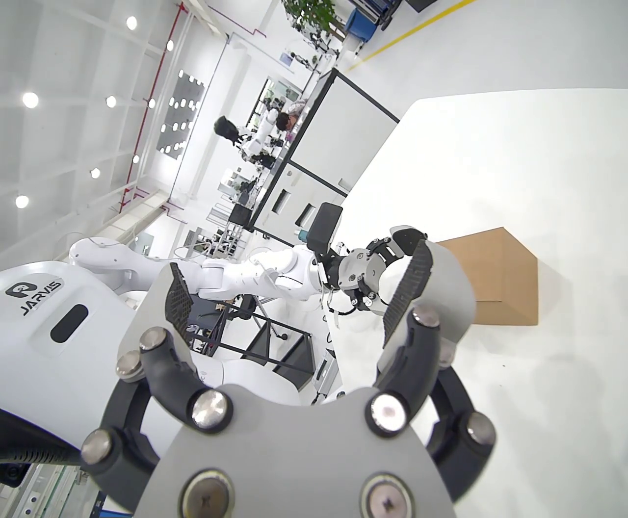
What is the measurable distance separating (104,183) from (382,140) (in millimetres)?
7067

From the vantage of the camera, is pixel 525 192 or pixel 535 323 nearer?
pixel 535 323

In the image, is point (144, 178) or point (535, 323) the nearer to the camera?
point (535, 323)

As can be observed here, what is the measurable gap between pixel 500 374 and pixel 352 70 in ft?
16.15

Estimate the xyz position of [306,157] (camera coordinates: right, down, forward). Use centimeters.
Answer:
(1.4, -38.2, 96.4)

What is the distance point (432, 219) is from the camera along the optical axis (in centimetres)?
43.2

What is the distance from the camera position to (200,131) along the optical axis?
5.92 m

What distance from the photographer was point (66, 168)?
4526mm

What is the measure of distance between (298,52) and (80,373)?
719.4 cm

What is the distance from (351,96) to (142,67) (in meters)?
6.63

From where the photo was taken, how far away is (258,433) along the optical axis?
2.14 inches

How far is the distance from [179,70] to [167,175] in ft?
8.39

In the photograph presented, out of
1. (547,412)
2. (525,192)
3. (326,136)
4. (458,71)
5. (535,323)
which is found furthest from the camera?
(458,71)

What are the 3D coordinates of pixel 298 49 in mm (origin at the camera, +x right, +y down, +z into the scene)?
(-93, -4840, 5484)

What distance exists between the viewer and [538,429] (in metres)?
0.19

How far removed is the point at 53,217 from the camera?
15.720 ft

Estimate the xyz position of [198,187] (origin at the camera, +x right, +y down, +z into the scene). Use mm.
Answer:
(-2773, -1684, 6283)

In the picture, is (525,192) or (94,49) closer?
(525,192)

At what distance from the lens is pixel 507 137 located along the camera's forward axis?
35.5 centimetres

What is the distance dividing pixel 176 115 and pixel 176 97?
40.4 centimetres

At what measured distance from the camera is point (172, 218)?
6148 millimetres

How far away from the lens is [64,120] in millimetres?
4133

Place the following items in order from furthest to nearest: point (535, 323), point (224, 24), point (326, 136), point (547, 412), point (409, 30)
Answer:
point (224, 24) > point (409, 30) > point (326, 136) > point (535, 323) > point (547, 412)
